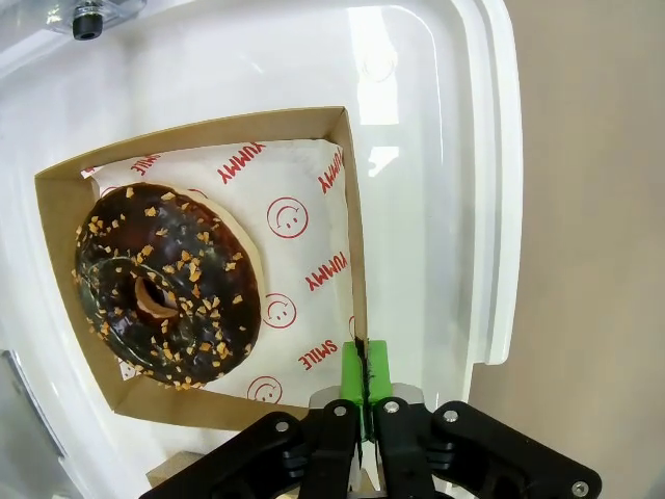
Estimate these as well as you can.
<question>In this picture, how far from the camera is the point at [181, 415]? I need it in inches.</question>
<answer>7.0 inches</answer>
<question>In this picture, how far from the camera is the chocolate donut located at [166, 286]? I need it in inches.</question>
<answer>5.3 inches</answer>
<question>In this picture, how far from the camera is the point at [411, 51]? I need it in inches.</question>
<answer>5.3 inches</answer>
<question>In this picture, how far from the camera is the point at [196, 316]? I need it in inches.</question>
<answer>5.4 inches</answer>
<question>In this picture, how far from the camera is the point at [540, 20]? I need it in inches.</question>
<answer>5.1 inches</answer>
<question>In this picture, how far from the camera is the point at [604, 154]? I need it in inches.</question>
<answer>5.8 inches</answer>
